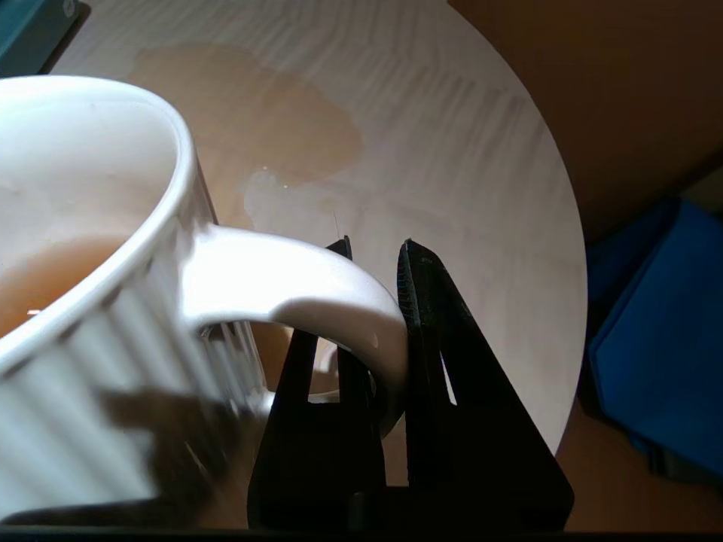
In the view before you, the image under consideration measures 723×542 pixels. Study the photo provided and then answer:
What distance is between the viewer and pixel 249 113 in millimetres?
326

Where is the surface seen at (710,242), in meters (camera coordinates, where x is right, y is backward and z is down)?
(0.362, -0.514, -0.030)

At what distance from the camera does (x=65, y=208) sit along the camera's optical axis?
11.2 cm

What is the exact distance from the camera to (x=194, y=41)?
0.346 m

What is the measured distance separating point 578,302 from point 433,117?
0.160m

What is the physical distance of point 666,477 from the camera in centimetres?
52.7

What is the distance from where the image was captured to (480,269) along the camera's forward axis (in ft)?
0.960

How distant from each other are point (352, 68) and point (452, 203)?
134 mm

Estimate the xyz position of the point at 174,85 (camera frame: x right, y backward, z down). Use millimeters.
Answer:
(-128, -326, -127)

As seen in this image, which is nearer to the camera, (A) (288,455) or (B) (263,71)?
(A) (288,455)

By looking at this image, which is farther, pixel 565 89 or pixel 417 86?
pixel 565 89

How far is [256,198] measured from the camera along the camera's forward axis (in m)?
0.295

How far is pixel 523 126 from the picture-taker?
14.17 inches

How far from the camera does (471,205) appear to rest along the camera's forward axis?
0.315 meters

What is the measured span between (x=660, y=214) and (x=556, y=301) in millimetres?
356

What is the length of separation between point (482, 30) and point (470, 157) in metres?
0.233

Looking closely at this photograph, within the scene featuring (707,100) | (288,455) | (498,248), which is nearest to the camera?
(288,455)

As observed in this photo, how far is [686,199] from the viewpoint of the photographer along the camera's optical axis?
575 mm

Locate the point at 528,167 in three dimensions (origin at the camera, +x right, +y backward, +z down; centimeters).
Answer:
(11.4, -33.9, -7.1)

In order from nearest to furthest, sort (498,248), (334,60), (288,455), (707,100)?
(288,455)
(498,248)
(334,60)
(707,100)

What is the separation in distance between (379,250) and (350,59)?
16.5 centimetres

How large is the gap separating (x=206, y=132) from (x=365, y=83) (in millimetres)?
121

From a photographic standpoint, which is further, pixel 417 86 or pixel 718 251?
pixel 718 251
